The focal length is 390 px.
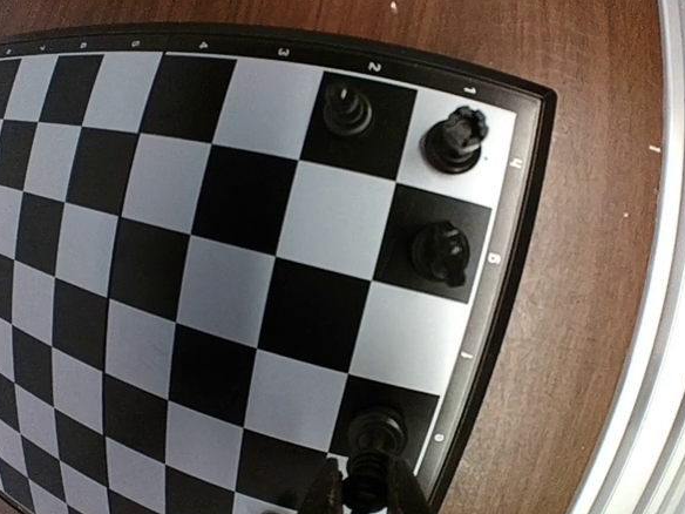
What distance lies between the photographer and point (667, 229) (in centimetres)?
12.3

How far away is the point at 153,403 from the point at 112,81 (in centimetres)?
12.7

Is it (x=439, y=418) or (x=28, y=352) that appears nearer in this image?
(x=439, y=418)

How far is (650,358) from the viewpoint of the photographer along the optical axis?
12.6 cm

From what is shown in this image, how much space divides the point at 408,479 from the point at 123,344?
0.12 meters

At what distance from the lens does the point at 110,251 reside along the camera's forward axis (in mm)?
132

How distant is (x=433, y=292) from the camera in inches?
4.70

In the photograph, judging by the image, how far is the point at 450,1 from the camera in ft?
0.42

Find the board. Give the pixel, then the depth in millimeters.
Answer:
(151, 214), 129 millimeters

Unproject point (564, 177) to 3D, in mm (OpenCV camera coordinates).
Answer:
(81, -30, 128)

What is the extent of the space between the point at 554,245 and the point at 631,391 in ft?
0.24

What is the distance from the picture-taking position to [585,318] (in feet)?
0.42

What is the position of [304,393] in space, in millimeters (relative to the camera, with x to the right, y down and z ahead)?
(-13, 45, 126)

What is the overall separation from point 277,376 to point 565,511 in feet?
0.47

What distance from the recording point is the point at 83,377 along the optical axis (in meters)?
0.14

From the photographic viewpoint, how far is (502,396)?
0.14m
